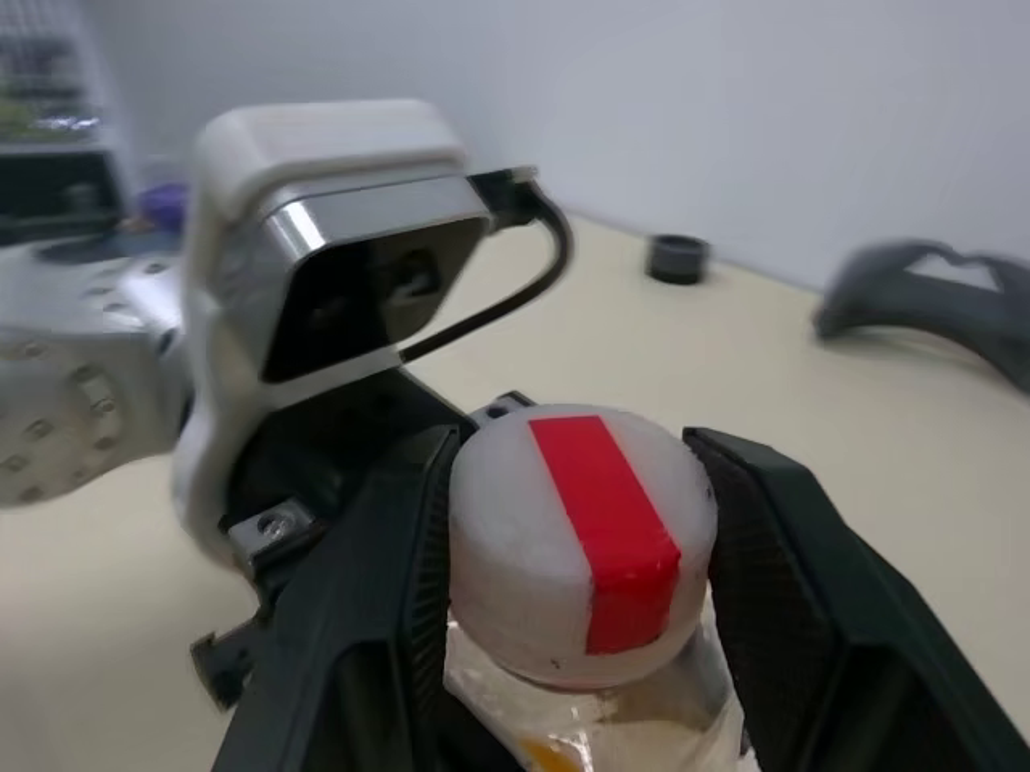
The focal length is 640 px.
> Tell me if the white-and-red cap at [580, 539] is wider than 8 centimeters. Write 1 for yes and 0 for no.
0
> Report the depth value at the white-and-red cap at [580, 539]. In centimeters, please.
8 centimeters
